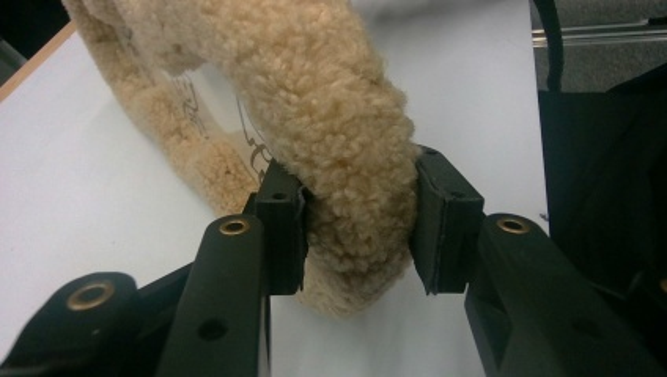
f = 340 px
From the lens, the fleece at (331, 118) is about 8.8 cm away.
The depth of the point at (494, 99) minus the depth of the point at (318, 168) comes out to 10.9 cm.
Out of the point at (277, 228) and the point at (62, 43), the one further from the camera is the point at (62, 43).
In camera coordinates, the point at (510, 252) has a depth of 6.9 cm.
The fleece at (331, 118) and the point at (494, 99) are 15.0 cm apart.
The distance between the lens and the point at (32, 192) is 27.1 cm.
The point at (510, 252) lies at a distance from the point at (22, 170) of about 38.2 cm.
